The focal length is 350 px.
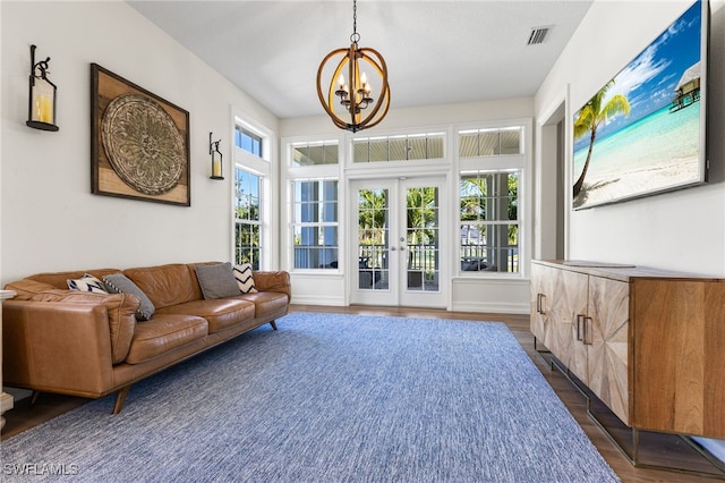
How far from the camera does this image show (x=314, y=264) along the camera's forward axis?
18.9ft

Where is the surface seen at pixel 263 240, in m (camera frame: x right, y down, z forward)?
(-1.56, -0.01, 5.43)

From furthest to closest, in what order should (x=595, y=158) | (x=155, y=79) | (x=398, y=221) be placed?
1. (x=398, y=221)
2. (x=155, y=79)
3. (x=595, y=158)

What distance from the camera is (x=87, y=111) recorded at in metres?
2.72

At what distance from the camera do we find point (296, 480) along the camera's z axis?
146 centimetres

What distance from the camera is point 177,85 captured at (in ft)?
12.0

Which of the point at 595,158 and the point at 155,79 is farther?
the point at 155,79

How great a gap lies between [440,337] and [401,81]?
3.22m

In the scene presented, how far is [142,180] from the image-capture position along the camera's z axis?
3.15 metres

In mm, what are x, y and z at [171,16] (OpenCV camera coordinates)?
(-1773, -2089, 3207)

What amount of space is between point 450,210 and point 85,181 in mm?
4270

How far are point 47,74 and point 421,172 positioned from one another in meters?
4.22

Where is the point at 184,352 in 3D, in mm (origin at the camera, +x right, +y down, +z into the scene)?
(-1273, 788, 2463)

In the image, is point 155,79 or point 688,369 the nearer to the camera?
point 688,369

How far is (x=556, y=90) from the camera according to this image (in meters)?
3.94

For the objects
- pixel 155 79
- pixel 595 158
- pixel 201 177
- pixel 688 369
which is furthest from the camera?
pixel 201 177

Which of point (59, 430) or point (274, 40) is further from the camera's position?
point (274, 40)

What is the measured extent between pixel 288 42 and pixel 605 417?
412 centimetres

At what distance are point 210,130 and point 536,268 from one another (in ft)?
12.7

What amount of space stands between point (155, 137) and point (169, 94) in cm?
57

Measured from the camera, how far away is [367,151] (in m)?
5.58

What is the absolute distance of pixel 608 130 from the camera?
2.47 metres

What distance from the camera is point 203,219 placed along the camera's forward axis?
13.2ft
